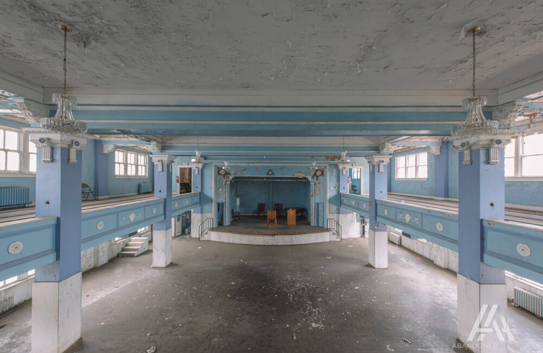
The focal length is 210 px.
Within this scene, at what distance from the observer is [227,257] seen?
31.5 feet

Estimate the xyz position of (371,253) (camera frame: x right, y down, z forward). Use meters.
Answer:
(4.09, 3.13, 8.60)

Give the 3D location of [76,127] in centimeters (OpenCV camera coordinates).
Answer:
(-218, -54, 235)

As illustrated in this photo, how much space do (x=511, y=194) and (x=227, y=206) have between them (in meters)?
12.6

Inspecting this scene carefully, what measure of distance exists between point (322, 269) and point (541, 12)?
27.0 ft

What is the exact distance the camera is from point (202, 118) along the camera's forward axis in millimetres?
4031

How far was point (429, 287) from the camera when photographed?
6.93 m

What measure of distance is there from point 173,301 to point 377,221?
24.4 ft

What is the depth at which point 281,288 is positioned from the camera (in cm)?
675

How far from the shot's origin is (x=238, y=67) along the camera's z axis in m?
3.02

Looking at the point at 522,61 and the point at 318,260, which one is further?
the point at 318,260

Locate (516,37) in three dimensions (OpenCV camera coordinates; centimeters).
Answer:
(273, -154, 235)

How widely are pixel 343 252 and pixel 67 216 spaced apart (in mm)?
10221

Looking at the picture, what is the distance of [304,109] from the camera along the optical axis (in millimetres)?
4023

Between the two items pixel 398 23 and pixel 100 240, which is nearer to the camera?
pixel 398 23

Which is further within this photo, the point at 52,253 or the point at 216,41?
the point at 52,253

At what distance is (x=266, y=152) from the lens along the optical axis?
9156mm

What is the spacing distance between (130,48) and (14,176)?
6.44m

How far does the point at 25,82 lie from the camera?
3545 millimetres

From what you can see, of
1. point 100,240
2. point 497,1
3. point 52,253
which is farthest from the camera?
point 100,240

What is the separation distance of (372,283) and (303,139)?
564 centimetres

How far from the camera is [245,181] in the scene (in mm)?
16922

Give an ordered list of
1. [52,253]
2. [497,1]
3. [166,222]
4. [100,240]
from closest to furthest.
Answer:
[497,1], [52,253], [100,240], [166,222]
